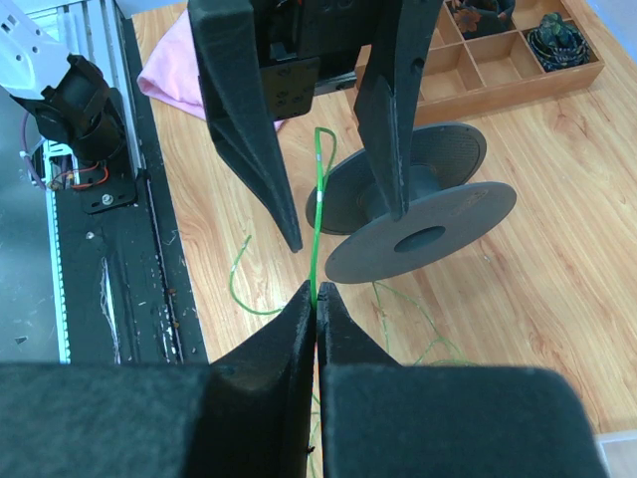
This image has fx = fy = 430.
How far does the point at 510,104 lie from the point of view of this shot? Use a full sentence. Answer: The camera is separated from the point at 510,104 by 59.4 cm.
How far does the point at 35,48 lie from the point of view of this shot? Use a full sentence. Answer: The camera is separated from the point at 35,48 by 44.2 cm.
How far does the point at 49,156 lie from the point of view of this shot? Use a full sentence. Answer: The camera is separated from the point at 49,156 by 61.2 cm.
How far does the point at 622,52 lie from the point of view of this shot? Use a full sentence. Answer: The camera is separated from the point at 622,52 by 62.3 cm.
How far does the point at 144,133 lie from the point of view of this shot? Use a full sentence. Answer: The camera is separated from the point at 144,133 by 62.6 cm.
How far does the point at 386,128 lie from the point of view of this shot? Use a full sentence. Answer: The camera is separated from the point at 386,128 by 21.7 cm.
